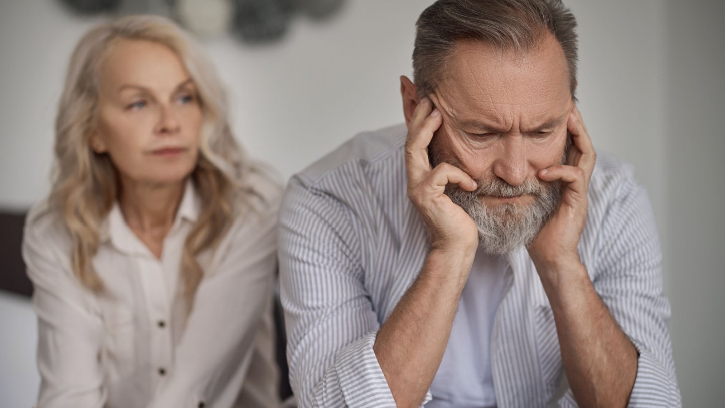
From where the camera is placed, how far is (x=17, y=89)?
329 centimetres

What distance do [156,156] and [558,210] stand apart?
1247 millimetres

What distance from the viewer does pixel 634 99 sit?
2918 mm

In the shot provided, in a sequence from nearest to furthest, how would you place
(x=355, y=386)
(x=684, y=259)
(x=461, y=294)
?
(x=355, y=386) < (x=461, y=294) < (x=684, y=259)

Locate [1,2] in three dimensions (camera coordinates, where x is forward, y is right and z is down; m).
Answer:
(3.31, -1.82, -1.02)

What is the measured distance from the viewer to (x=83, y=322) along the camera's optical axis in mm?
1984

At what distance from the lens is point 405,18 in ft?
10.4

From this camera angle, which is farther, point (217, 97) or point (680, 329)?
point (680, 329)

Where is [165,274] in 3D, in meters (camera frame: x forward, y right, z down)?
(2.09, -0.63, 0.23)

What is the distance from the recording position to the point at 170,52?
6.90ft

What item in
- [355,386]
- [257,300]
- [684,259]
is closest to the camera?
[355,386]

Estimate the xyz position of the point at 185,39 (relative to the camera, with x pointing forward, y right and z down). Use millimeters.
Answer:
(2135, -577, -534)

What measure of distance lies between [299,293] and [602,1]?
7.10ft

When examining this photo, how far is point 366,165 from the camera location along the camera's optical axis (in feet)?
5.47

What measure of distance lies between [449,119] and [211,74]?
3.65 ft

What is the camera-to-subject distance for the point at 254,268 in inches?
79.1

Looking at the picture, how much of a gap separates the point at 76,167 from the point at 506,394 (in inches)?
60.9

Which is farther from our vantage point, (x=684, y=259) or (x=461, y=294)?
(x=684, y=259)

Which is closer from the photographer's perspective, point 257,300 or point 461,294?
point 461,294

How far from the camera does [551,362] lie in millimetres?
1533

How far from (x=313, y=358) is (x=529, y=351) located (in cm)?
51

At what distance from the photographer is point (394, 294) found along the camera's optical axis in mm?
1540

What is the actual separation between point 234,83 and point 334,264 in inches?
78.7
